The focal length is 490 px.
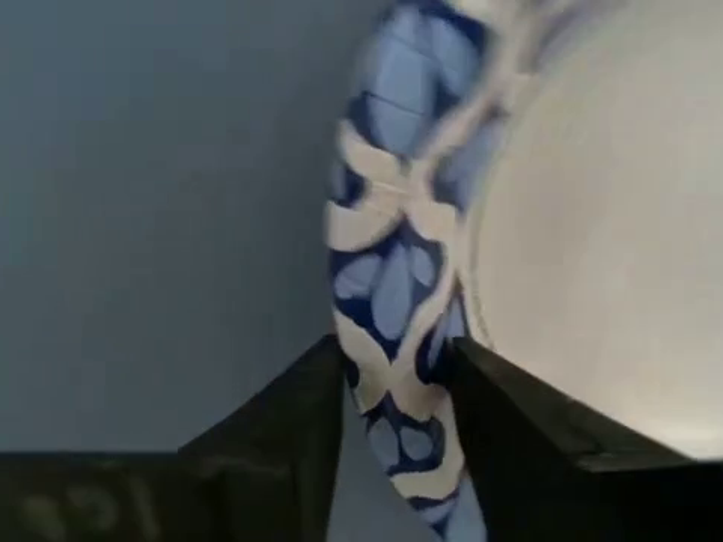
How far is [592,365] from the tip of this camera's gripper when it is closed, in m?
0.05

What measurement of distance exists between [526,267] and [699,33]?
0.06m

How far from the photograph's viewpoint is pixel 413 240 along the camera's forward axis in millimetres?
90

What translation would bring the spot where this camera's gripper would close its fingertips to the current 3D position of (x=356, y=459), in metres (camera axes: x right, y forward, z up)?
(-0.009, 0.019, -0.031)

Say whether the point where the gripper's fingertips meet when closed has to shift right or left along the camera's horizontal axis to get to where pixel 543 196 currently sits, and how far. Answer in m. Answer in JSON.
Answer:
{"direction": "right", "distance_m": 0.033}

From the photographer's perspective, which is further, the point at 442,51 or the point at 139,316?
the point at 139,316

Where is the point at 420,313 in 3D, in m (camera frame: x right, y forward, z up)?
(0.011, 0.092, -0.008)

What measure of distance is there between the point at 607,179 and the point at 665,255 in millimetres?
23

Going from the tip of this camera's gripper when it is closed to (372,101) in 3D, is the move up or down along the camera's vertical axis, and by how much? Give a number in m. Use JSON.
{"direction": "up", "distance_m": 0.048}

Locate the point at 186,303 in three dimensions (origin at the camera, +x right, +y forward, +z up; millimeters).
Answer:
(-45, 123, -8)

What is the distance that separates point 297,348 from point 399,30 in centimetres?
7.9

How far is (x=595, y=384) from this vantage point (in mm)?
116

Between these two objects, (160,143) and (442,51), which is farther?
(160,143)

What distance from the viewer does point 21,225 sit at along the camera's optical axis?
0.389ft

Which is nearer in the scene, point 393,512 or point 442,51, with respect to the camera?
point 442,51

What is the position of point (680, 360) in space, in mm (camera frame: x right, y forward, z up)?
(76, 117, -21)

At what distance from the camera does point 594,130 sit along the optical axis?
10.8cm

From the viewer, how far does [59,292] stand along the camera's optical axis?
0.12 metres

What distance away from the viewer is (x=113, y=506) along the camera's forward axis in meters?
0.04

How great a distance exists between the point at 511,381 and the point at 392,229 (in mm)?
33

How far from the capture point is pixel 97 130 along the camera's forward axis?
0.388ft

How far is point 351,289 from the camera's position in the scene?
8.8 centimetres

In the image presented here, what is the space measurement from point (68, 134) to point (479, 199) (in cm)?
10.1

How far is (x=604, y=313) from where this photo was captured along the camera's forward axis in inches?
4.50

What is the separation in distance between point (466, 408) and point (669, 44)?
0.09 m
